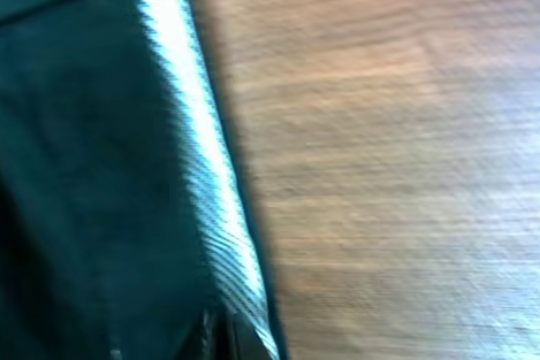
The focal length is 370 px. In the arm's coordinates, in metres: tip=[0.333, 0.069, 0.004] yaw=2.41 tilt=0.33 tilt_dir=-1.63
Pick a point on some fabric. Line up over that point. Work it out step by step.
Fabric: at (52, 267)
Where the gripper would land: (237, 306)
Gap right in the picture ≈ -0.064 m
Gap up in the picture ≈ 0.004 m
Picture right, in the arm's axes = (cos(yaw), sin(yaw)) = (cos(2.41), sin(2.41)) = (-0.744, 0.668)
Picture up, in the arm's axes = (-sin(yaw), cos(yaw)) = (-0.668, -0.744)
Move = gap right · picture right + gap up · picture up = -0.064 · (-0.744, 0.668) + 0.004 · (-0.668, -0.744) = (0.045, -0.046) m
Goal = tip + move = (0.333, 0.069) + (0.045, -0.046) = (0.378, 0.023) m
Distance to move = √(0.045² + (-0.046)²) = 0.064 m
Lined up before moving (within 0.02 m)? 0.064 ≥ 0.02, so no
